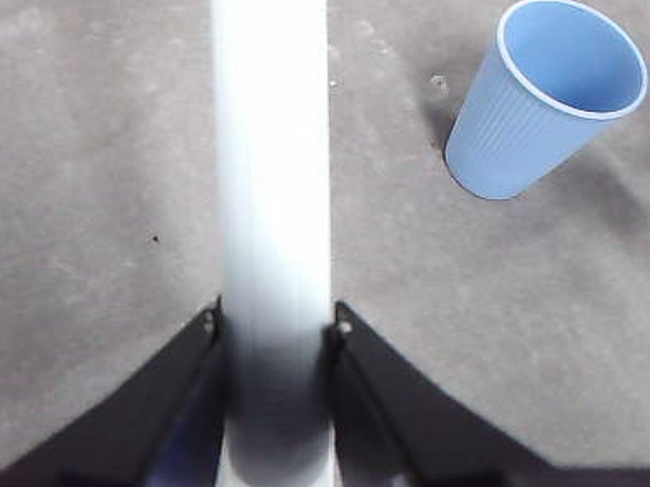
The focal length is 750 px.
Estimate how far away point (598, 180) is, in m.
0.501
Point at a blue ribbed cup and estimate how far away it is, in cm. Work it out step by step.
Position in the image: (563, 73)
Endpoints: (496, 44), (573, 151)
Span in pixels = √((573 - 496)² + (151 - 44)²) = 132 px
True span ≈ 7.3 cm
Depth = focal length × true span / span in pixels = 750 × 7.3 / 132 = 41.5 cm
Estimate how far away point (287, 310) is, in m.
0.115
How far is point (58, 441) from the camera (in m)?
0.086
